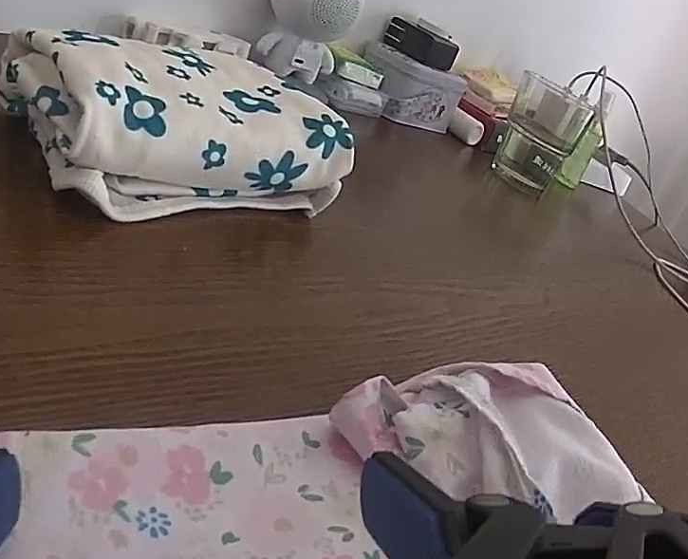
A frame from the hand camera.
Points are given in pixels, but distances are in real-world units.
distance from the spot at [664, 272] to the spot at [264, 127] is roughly 52.6 cm
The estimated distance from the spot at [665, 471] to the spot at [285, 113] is 28.5 cm.
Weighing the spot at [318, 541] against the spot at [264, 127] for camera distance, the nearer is the spot at [318, 541].
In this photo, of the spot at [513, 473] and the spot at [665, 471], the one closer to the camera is the spot at [513, 473].
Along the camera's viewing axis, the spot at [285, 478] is 20.5 cm out.
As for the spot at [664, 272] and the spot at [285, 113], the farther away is the spot at [664, 272].
